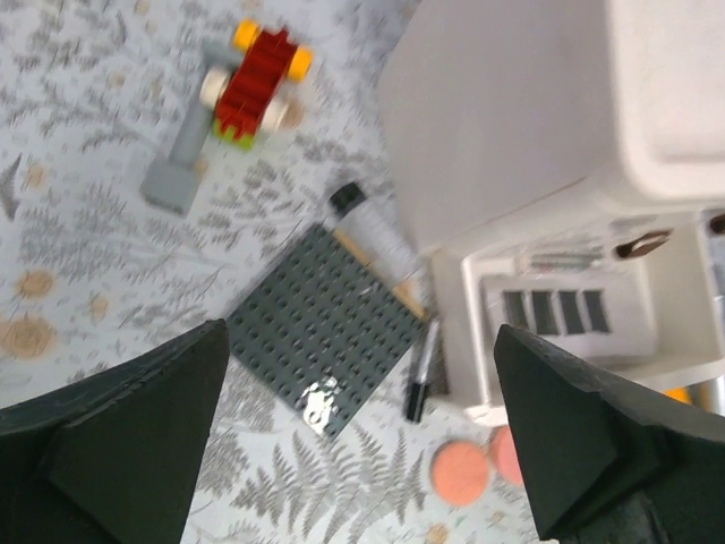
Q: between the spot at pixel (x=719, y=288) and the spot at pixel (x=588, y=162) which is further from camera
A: The spot at pixel (x=719, y=288).
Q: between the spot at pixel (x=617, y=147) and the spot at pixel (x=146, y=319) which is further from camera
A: The spot at pixel (x=146, y=319).
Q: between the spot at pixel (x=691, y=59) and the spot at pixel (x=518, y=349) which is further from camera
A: The spot at pixel (x=691, y=59).
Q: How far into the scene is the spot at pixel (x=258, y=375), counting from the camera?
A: 37.7 cm.
